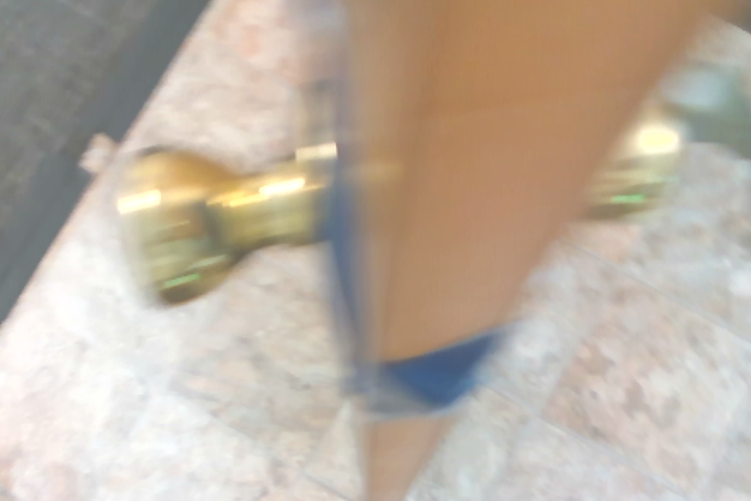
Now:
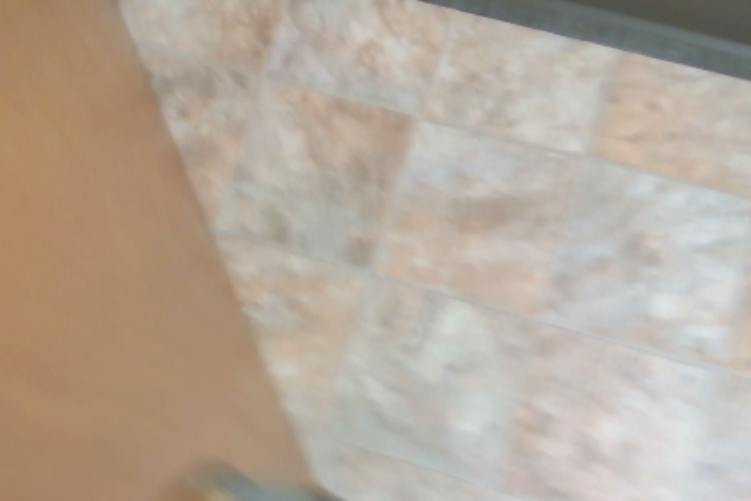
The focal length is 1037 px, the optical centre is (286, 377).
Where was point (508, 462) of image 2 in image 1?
[549, 383]
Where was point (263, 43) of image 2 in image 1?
out of view
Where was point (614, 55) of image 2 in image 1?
[737, 25]
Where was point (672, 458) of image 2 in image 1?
[703, 413]
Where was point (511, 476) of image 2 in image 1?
[549, 396]
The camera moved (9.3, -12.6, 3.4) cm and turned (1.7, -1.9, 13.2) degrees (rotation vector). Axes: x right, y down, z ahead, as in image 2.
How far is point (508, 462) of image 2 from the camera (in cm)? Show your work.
In image 1: (549, 383)
Lens distortion: small
With the camera's turn undone = (549, 383) rotated by (-1.7, 1.9, -13.2) degrees = (583, 349)
Parallax in y = 349 - 462 = -113 px
Pixels from centre = 349 - 377 = -28 px
Depth = (focal length · move down - pixels from centre · move ahead) / parallax = (1037 · (-12.6) - (-28) · 3.4) / (-113) = (-13066.2 - (-95.2)) / (-113) = -12971 / (-113) = 114.8 cm
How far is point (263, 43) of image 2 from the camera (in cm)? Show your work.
In image 1: out of view, so can't triangulate
Estimated depth ≈ 126.9 cm
